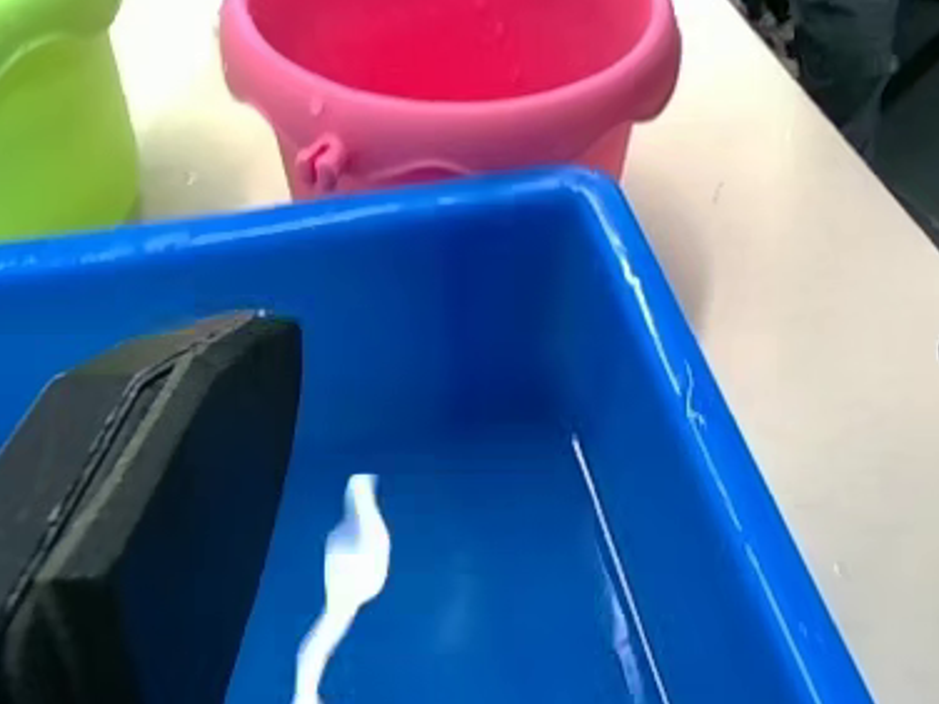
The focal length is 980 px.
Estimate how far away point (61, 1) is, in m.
0.23
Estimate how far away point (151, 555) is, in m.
0.06
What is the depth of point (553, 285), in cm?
21.0
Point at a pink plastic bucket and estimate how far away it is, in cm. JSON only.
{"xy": [413, 38], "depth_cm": 28.1}
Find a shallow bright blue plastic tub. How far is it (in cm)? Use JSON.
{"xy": [598, 687], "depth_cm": 18.8}
